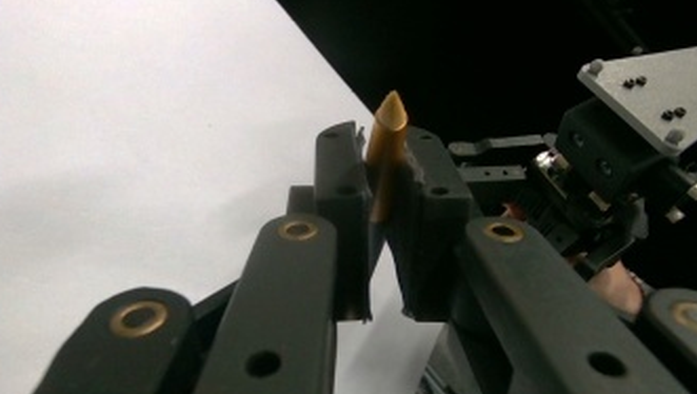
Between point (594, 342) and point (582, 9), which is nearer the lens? point (594, 342)
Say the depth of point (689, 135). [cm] 19.9
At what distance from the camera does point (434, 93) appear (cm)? 120.2
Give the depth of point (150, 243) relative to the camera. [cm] 23.4
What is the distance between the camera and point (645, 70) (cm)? 21.5
